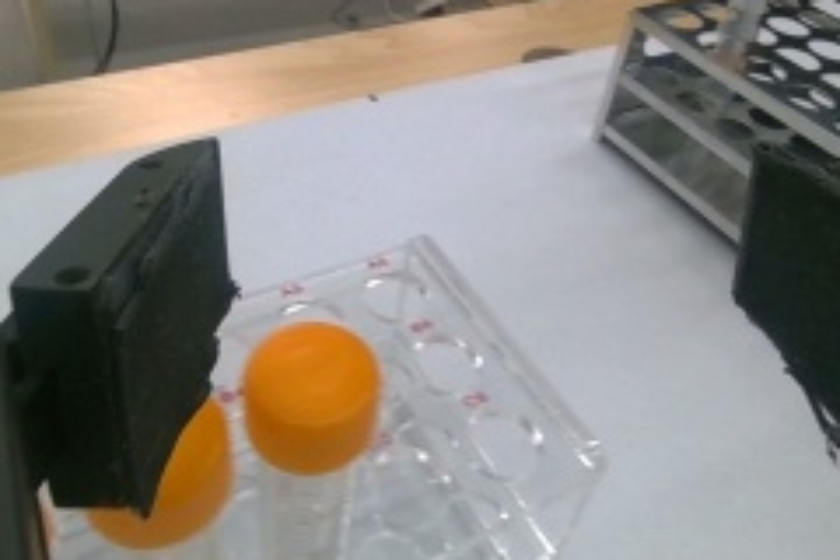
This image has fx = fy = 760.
The horizontal direction the perforated metal rack @ (831,85) must move in the image to reach the orange cap @ (309,379) is left.
Against the perforated metal rack @ (831,85), in depth from the camera, the orange cap @ (309,379) is closer.
The vertical direction in the picture that takes the perforated metal rack @ (831,85) to the orange cap @ (309,379) is down.
